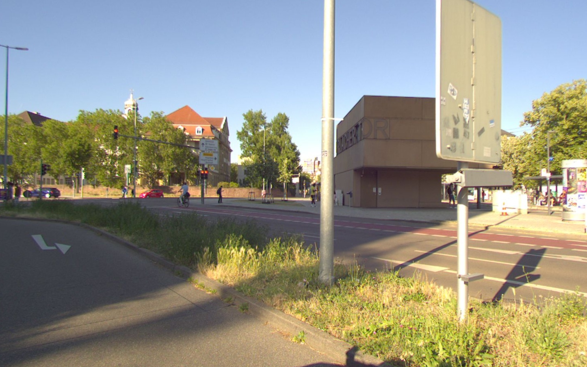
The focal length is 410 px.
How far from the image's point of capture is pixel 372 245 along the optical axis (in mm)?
11095

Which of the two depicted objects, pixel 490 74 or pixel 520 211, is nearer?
pixel 490 74

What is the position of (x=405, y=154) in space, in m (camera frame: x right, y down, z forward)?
(7.56, -1.93, 26.93)

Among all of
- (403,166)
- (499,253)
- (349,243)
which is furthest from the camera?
(403,166)

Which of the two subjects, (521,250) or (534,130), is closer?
(521,250)

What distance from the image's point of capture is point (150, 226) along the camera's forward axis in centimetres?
1440

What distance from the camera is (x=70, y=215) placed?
1928cm

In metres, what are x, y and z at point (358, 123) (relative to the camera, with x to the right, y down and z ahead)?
(4.70, -4.18, 28.92)

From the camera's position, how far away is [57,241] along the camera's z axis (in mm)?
12056

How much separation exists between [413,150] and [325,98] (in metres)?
22.5

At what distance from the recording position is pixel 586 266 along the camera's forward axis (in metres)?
7.63

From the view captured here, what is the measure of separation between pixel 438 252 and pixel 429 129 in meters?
18.9

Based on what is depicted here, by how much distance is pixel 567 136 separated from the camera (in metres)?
65.2

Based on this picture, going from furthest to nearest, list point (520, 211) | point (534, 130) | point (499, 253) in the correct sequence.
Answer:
1. point (534, 130)
2. point (520, 211)
3. point (499, 253)

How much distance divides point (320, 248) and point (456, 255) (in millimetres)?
3527

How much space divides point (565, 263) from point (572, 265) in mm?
143

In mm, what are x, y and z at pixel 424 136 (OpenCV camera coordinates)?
(8897, -3080, 26993)

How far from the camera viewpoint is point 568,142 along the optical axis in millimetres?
66925

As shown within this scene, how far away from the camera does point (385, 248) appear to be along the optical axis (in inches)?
422

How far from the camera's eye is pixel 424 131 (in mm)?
27021

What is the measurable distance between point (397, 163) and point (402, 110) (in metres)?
3.49

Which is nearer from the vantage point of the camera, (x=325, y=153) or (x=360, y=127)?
(x=325, y=153)

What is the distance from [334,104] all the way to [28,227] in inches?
600
